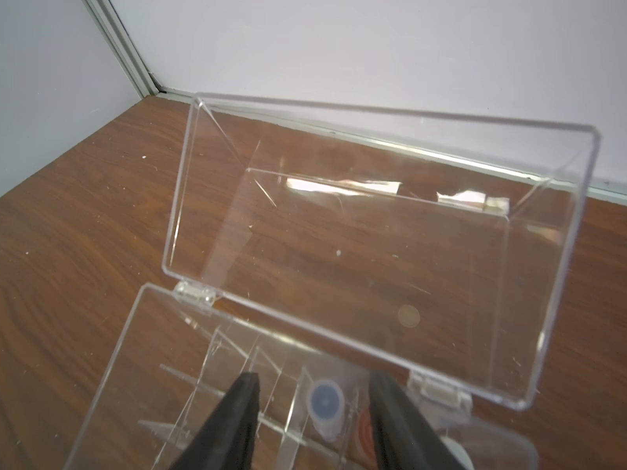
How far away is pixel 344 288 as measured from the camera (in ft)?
0.796

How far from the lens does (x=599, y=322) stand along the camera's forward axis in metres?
0.207

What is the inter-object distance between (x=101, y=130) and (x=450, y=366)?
2.075 feet

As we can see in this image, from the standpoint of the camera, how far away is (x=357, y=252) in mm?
263

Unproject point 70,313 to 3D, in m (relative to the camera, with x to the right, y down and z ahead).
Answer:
(-0.247, 0.074, 0.253)

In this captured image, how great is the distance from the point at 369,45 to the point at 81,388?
0.425 metres

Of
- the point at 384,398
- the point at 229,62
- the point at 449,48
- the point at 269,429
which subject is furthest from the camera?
the point at 229,62

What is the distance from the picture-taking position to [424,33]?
0.896 ft

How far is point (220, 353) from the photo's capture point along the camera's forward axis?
0.215 meters

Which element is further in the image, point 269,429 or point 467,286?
point 467,286

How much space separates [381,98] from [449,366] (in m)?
0.289

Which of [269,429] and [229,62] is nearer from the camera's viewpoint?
[269,429]

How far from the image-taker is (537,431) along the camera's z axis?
17.2 centimetres

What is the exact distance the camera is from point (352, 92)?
13.90 inches

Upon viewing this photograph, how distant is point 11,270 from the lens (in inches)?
11.50

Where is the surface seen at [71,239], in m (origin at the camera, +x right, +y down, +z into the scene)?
(-0.304, 0.005, 0.314)

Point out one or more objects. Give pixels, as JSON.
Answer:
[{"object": "lilac lipstick", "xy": [324, 401]}, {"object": "organizer", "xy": [125, 366]}]

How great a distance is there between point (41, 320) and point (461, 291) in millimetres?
402
